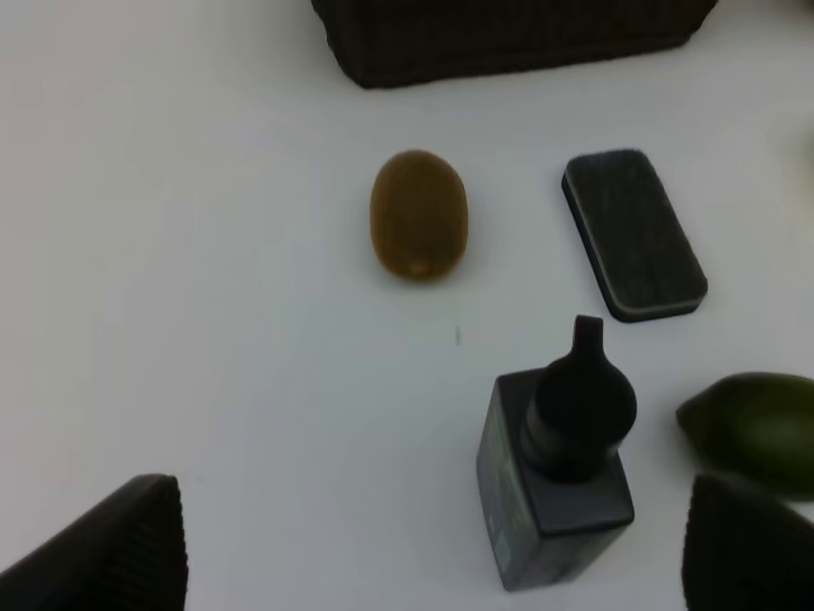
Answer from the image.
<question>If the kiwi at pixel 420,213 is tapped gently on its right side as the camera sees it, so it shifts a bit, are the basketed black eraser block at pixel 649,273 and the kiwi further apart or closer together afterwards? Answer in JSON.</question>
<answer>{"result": "further apart"}</answer>
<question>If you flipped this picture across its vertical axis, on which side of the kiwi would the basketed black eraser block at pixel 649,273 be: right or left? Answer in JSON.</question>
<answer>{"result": "left"}</answer>
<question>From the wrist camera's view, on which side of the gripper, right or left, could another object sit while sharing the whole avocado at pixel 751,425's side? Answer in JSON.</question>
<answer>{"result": "right"}</answer>
